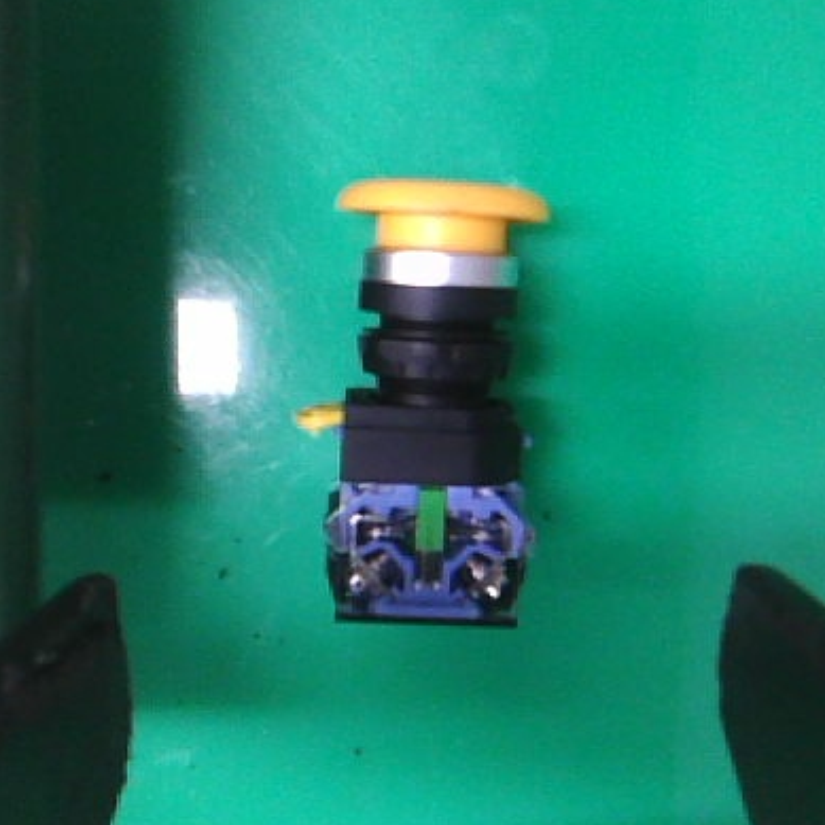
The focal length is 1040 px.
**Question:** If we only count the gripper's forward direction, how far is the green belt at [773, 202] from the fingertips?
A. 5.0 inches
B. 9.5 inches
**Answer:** A.

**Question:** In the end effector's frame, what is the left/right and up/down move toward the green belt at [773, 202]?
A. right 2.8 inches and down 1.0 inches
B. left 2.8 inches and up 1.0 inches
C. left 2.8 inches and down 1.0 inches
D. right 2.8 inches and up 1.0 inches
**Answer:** D.

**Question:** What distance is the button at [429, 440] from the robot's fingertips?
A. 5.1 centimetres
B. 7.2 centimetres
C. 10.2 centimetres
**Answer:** B.

